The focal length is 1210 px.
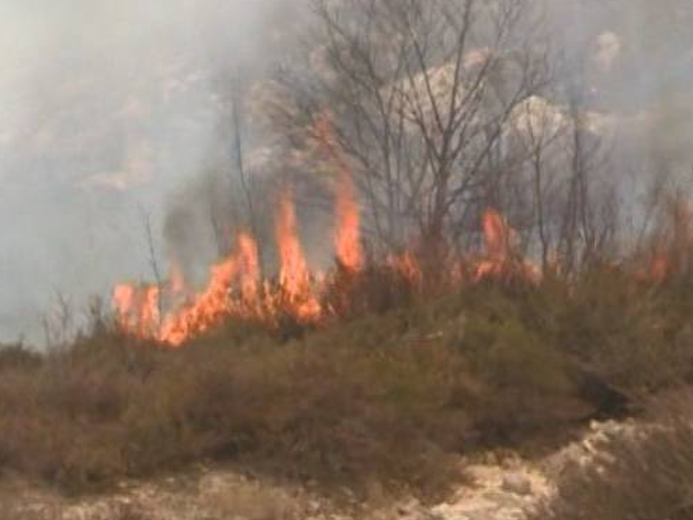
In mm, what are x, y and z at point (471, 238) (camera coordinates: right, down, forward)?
(2191, -381, 21327)

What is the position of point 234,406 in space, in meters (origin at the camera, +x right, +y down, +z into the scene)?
(-1.00, 1.31, 10.78)

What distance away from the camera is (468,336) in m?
12.9

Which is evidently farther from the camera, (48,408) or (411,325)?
(411,325)

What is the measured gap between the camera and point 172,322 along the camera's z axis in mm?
17764

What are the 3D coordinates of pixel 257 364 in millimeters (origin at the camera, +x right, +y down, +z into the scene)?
(-827, 978, 11306)

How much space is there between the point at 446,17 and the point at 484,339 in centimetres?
1459

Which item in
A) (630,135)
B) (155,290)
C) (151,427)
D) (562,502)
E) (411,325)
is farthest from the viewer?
(630,135)

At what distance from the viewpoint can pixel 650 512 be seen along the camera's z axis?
21.1ft

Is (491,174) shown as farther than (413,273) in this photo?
Yes

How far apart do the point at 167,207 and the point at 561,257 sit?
2144 cm

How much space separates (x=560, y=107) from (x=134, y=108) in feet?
67.2

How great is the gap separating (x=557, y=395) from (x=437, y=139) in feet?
46.5

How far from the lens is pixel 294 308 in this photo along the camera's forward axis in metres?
15.4

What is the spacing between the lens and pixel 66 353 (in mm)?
14197

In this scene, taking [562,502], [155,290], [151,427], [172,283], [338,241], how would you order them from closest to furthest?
[562,502] < [151,427] < [338,241] < [155,290] < [172,283]

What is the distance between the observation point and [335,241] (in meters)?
21.3

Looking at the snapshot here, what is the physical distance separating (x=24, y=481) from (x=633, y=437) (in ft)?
16.3

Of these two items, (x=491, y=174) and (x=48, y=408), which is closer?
(x=48, y=408)

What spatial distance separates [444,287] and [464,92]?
1204 cm

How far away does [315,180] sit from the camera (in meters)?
28.8

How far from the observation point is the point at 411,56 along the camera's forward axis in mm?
26492

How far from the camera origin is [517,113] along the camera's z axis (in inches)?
1183
